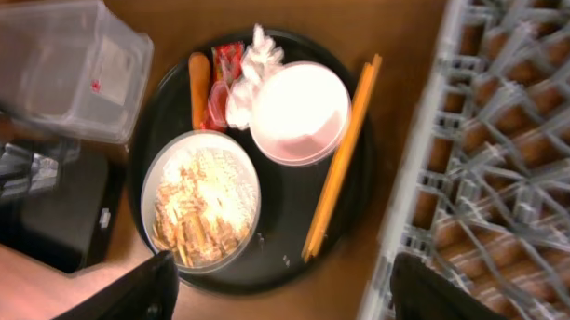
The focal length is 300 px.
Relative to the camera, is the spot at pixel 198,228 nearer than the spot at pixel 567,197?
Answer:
No.
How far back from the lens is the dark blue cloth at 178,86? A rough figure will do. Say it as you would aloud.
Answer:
No dark blue cloth in this image.
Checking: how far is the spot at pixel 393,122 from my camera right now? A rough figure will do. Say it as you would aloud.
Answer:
Fourteen inches.
